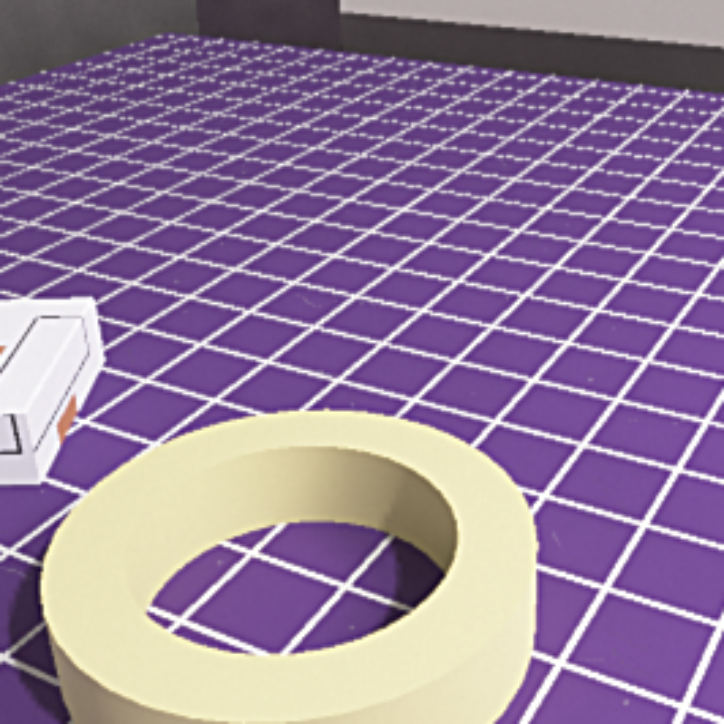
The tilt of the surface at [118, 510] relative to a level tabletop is 0°.
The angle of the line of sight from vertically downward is 61°.
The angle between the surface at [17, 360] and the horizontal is 0°.
